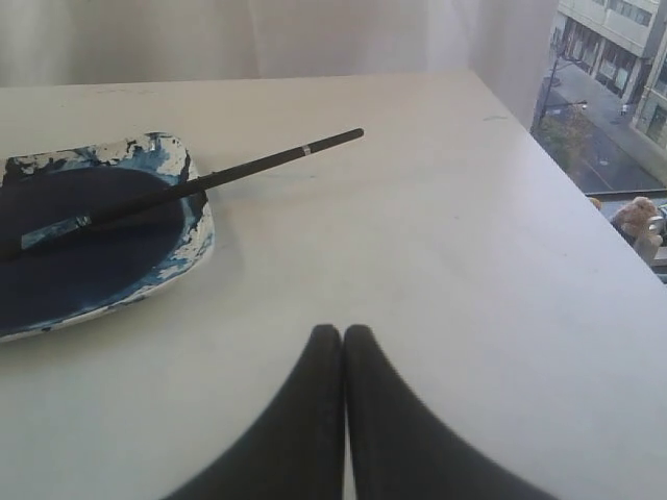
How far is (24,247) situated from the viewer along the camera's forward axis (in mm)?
382

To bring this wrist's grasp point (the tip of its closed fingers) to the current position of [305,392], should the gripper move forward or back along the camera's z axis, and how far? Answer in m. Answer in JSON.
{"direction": "back", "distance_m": 0.033}

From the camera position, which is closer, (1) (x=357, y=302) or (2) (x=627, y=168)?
(1) (x=357, y=302)

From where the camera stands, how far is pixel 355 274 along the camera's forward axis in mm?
369

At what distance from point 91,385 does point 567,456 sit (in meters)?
0.257

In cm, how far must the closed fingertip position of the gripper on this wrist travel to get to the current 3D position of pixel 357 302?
22.8

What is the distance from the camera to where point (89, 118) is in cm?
59.5

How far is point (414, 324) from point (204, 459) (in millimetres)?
147

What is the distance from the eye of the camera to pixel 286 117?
0.597 meters

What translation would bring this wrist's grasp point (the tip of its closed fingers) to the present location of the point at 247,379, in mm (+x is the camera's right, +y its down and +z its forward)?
(-50, 53, 176)

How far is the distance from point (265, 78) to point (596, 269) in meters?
0.550

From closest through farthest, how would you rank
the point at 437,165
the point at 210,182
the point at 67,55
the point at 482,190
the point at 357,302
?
the point at 357,302, the point at 210,182, the point at 482,190, the point at 437,165, the point at 67,55

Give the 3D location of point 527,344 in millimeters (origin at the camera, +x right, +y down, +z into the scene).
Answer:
(120, 71, 316)

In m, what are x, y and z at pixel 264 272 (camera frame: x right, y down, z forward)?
(-0.049, 0.032, 0.372)

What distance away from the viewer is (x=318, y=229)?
414 mm

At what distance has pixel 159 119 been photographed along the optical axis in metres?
0.592

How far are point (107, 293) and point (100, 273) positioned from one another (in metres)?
0.024

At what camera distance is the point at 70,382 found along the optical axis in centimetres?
29.5

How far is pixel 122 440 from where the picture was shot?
266 mm

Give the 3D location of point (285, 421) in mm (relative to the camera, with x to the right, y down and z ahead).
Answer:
(-7, 30, 79)

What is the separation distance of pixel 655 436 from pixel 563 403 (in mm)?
45

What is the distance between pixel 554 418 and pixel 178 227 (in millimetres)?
287

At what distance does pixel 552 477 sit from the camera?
0.816 ft

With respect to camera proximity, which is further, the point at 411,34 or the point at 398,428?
the point at 411,34

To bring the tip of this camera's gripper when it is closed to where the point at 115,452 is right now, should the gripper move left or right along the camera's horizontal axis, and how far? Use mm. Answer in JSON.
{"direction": "left", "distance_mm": 110}

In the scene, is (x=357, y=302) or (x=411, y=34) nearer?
(x=357, y=302)

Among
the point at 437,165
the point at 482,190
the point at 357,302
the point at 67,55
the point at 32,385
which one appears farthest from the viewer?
the point at 67,55
